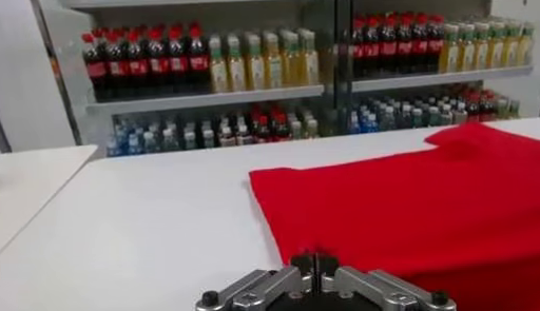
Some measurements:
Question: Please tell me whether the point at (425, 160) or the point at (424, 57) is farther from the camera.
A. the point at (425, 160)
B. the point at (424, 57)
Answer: B

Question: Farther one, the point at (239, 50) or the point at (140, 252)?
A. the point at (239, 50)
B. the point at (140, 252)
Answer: A

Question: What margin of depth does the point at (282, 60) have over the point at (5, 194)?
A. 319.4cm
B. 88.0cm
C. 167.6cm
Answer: B

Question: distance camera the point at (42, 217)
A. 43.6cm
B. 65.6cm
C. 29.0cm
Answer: A

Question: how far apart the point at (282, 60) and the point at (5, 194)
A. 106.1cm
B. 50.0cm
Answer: A

